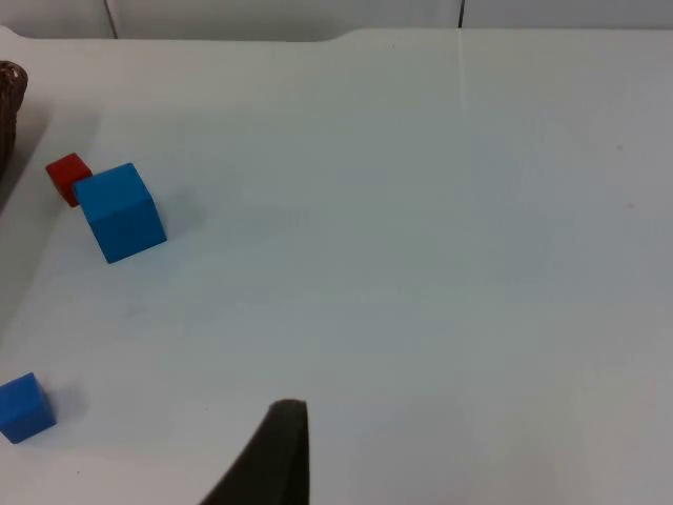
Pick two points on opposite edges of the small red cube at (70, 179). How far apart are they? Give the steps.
True size: about 3.0 cm
Edge pixels: (57, 188), (89, 169)
Size in pixels = sqrt((89 - 57)^2 + (188 - 169)^2) = 37 px
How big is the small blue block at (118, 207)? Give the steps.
True size: about 6.6 cm
Edge pixels: (104, 173), (136, 251)
Size in pixels = sqrt((136 - 104)^2 + (251 - 173)^2) = 84 px
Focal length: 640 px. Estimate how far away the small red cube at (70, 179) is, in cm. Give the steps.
Depth = focal length * true size / size in pixels = 640 * 3.0 / 37 = 51.9 cm
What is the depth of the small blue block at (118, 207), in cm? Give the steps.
Depth = focal length * true size / size in pixels = 640 * 6.6 / 84 = 50.3 cm
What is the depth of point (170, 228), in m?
0.536
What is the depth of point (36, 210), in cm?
55.4
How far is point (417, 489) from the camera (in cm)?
38.8
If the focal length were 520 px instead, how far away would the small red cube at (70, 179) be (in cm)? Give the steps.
Depth = focal length * true size / size in pixels = 520 * 3.0 / 37 = 42.2 cm
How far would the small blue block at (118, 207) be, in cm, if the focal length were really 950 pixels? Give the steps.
Depth = focal length * true size / size in pixels = 950 * 6.6 / 84 = 74.6 cm
